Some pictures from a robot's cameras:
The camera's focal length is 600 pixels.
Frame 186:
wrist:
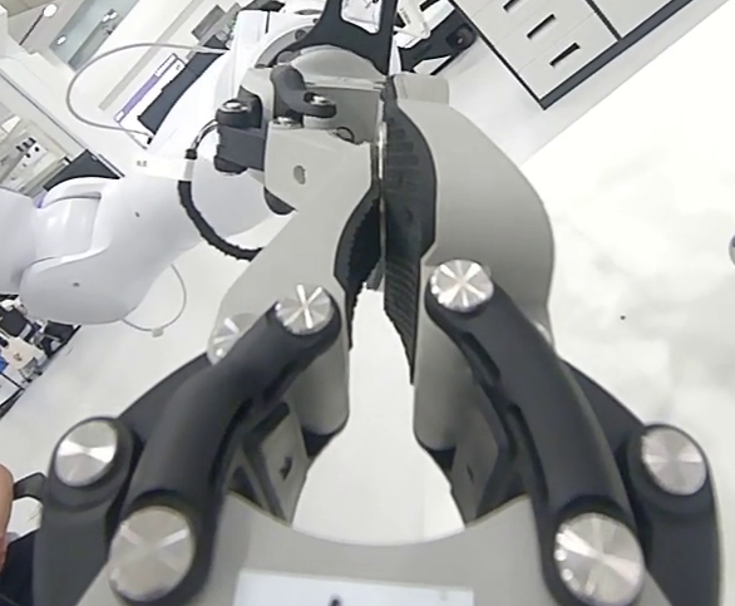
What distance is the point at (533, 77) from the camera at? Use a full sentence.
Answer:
The depth at the point at (533, 77) is 1983 millimetres.
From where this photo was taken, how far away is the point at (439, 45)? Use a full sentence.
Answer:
Looking through the camera, the point at (439, 45) is about 2919 millimetres away.
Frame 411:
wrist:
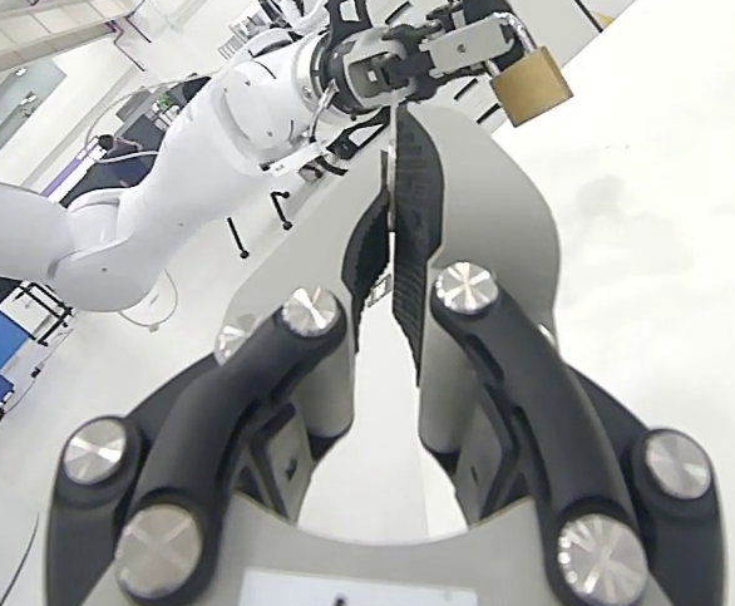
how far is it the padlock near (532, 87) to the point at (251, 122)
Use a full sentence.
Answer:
As the crow flies, the padlock near (532, 87) to the point at (251, 122) is 252 millimetres.
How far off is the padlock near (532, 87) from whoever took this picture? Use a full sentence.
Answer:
The depth of the padlock near (532, 87) is 328 millimetres.
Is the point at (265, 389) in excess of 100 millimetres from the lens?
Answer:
No
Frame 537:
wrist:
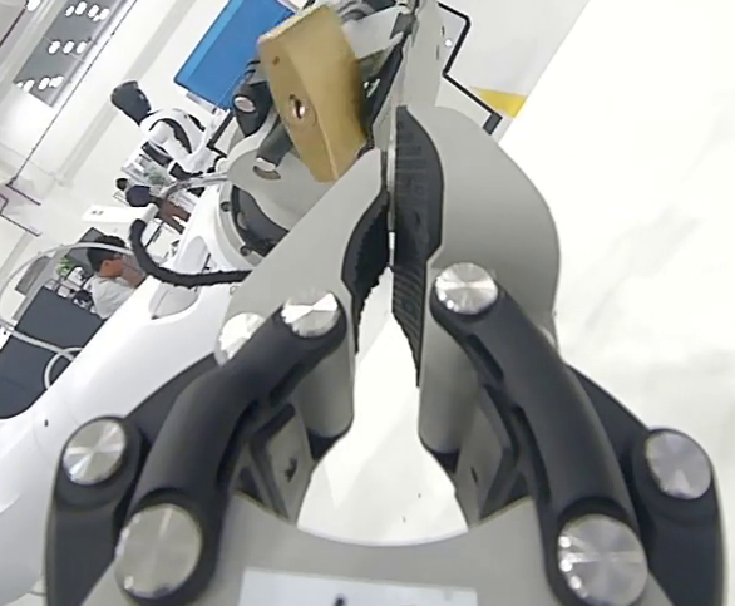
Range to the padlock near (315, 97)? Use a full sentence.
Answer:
From where the picture was taken, the padlock near (315, 97) is about 167 millimetres away.
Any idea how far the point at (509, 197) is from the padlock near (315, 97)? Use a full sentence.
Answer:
Measured in 3D, the distance from the point at (509, 197) to the padlock near (315, 97) is 92 millimetres.
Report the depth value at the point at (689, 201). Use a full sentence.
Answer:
The range from the camera to the point at (689, 201) is 353 millimetres.
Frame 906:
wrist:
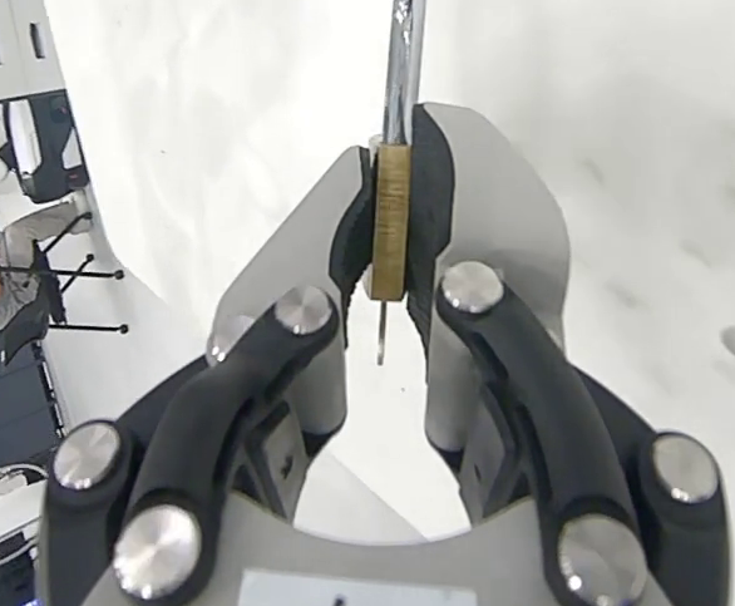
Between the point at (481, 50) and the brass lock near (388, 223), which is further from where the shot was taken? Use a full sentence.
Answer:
Of the brass lock near (388, 223) and the point at (481, 50), the one sitting further away is the point at (481, 50).
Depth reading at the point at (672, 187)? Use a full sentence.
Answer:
From the viewpoint of this photo, the point at (672, 187) is 131 millimetres away.
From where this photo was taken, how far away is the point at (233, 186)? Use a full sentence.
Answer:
The distance from the camera to the point at (233, 186) is 327 millimetres.
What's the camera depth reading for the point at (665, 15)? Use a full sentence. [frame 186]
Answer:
The point at (665, 15) appears at a camera distance of 1776 millimetres.
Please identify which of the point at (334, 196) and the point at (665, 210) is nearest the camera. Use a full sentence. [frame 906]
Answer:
Of the point at (334, 196) and the point at (665, 210), the shallower in depth is the point at (334, 196).
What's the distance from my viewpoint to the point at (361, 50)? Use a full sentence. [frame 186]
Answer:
The distance from the camera to the point at (361, 50) is 248 millimetres.
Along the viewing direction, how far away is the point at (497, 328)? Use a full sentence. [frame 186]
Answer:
In camera coordinates, the point at (497, 328) has a depth of 83 millimetres.
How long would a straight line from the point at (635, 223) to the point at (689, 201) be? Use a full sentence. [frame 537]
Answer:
The estimated distance from the point at (689, 201) to the point at (635, 223) is 39 millimetres.
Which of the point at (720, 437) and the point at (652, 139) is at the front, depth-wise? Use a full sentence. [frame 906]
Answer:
Of the two, the point at (720, 437) and the point at (652, 139), the one nearest the camera is the point at (652, 139).
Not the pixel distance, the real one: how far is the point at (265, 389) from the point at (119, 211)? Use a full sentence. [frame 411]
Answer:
The real-world distance between the point at (265, 389) and the point at (119, 211) is approximately 612 millimetres.
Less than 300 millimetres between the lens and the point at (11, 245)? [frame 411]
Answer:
No
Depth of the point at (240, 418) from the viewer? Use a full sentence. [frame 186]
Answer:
The point at (240, 418) has a depth from the camera of 80 millimetres.
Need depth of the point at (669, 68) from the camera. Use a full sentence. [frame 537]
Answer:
Relative to the camera, the point at (669, 68) sits at a depth of 411 millimetres.
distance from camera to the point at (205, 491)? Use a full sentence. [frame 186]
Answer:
The distance between the lens and the point at (205, 491) is 73 millimetres.
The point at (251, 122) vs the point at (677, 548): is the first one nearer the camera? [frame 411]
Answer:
No
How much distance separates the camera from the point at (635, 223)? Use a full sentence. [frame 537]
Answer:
Along the camera's viewing axis, the point at (635, 223) is 386 millimetres out.
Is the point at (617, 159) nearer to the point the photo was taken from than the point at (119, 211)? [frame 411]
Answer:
Yes
